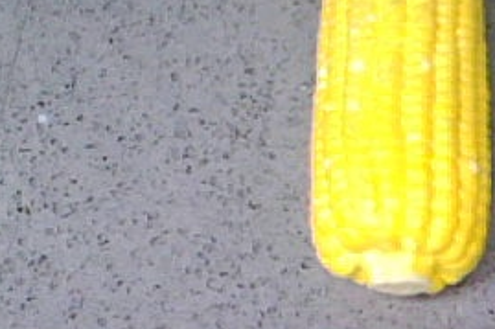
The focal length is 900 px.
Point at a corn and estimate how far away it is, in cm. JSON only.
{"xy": [400, 114], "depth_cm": 24.3}
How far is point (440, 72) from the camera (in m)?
0.25
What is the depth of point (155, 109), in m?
0.29
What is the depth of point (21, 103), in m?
0.29
